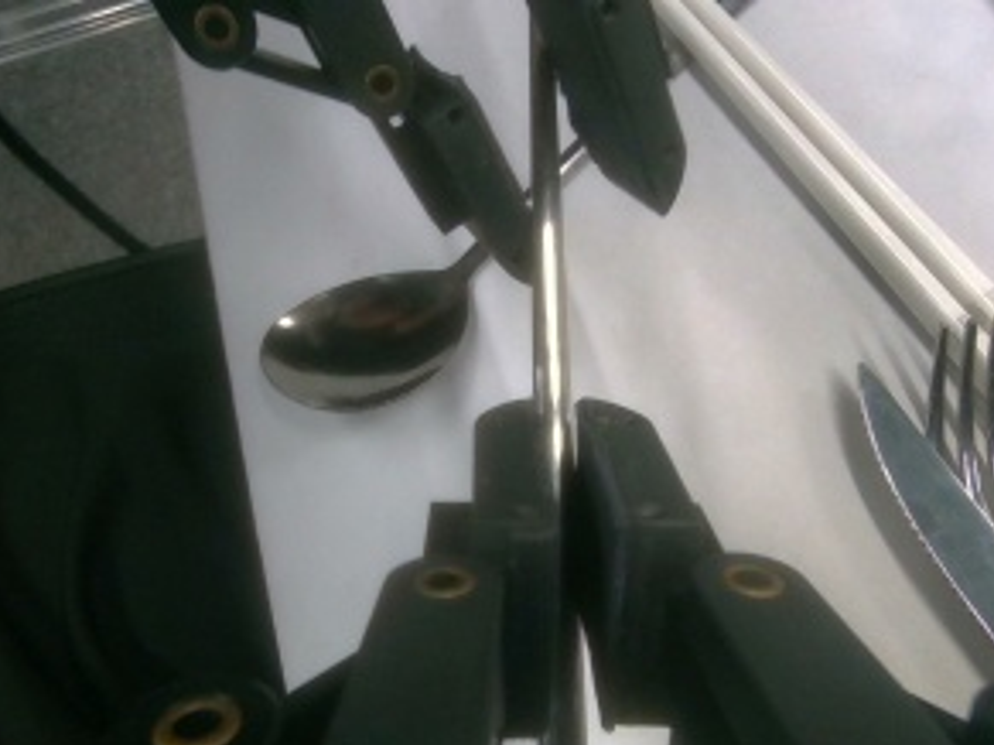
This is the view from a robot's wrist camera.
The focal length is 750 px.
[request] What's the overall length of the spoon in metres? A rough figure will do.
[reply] It's 0.05 m long.
